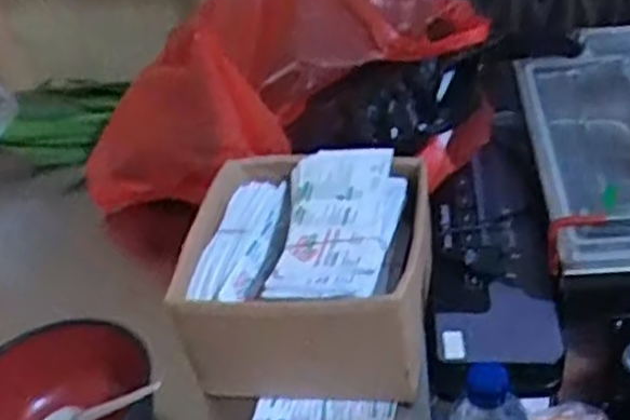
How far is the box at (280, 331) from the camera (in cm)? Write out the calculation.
Opposite edges: (170, 280), (428, 279)
Actual size ≈ 21.6 cm
Size in pixels = √((428 - 170)² + (280 - 279)²) = 258 px
Focal length ≈ 800 px
Depth = focal length · actual size / size in pixels = 800 · 21.6 / 258 = 67.0 cm
